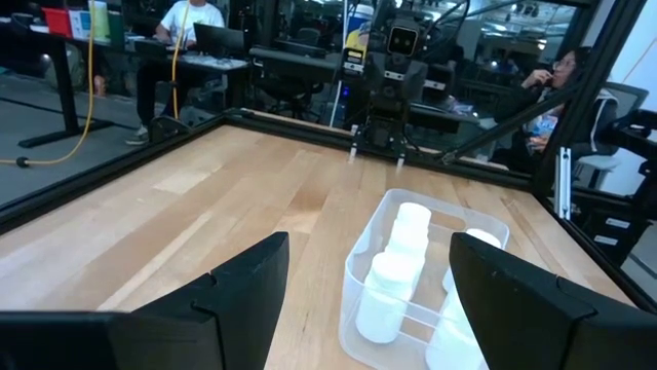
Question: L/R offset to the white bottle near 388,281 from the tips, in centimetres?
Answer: right: 3.5 centimetres

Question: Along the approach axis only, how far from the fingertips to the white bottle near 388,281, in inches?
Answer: 5.1 inches

